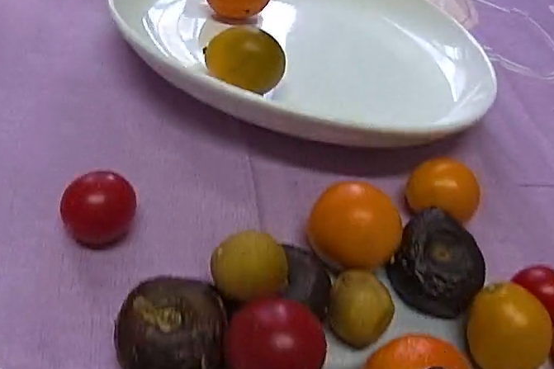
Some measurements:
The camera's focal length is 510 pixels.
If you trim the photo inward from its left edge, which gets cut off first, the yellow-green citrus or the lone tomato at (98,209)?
the lone tomato
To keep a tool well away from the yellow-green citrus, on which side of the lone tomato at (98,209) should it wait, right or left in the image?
left
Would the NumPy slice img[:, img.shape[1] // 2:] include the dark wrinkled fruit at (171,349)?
no
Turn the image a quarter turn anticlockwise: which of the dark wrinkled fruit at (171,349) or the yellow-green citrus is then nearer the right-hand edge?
the dark wrinkled fruit
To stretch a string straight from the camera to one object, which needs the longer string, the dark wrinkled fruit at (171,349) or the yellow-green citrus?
the yellow-green citrus
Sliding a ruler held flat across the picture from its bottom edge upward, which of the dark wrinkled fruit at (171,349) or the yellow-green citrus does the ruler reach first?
the dark wrinkled fruit
